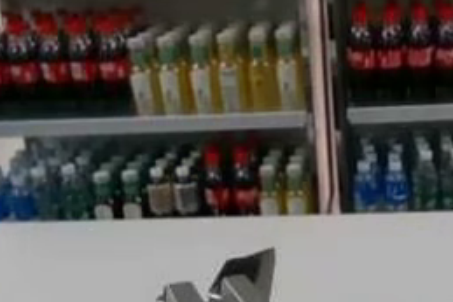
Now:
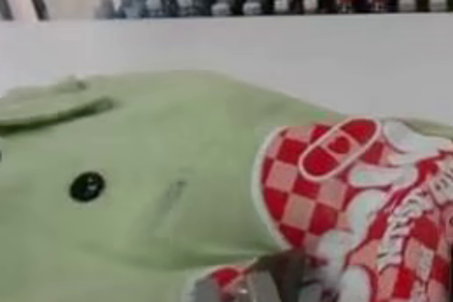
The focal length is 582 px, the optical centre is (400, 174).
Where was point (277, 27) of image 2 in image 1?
[68, 233]
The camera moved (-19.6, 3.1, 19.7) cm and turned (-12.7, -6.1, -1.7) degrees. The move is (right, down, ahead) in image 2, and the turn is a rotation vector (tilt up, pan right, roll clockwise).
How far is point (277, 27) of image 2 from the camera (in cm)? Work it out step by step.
Same point in image 1: (68, 233)
Lens distortion: small
Corrected for the turn = (68, 233) rotated by (12.7, 6.1, 1.7) degrees = (145, 95)
Shift in x = 145 - 277 = -132 px
Pixels from centre = 145 - 400 = -255 px
Depth = (focal length * move right - pixels from centre * move ahead) / shift = (582 * (-19.6) - (-255) * 19.7) / (-132) = (-11407.2 - (-5023.5)) / (-132) = -6383.7 / (-132) = 48.4 cm
